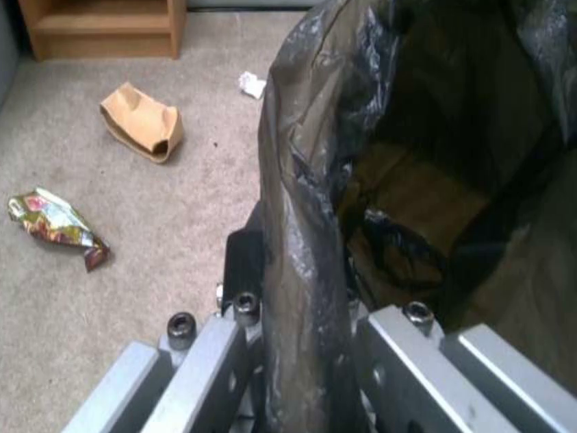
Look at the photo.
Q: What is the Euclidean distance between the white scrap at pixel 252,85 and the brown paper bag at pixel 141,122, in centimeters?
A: around 28.8 centimeters
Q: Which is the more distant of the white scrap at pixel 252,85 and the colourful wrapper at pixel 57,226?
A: the white scrap
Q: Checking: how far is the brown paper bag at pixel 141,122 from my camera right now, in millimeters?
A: around 690 millimeters
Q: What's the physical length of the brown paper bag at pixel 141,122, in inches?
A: around 7.1 inches
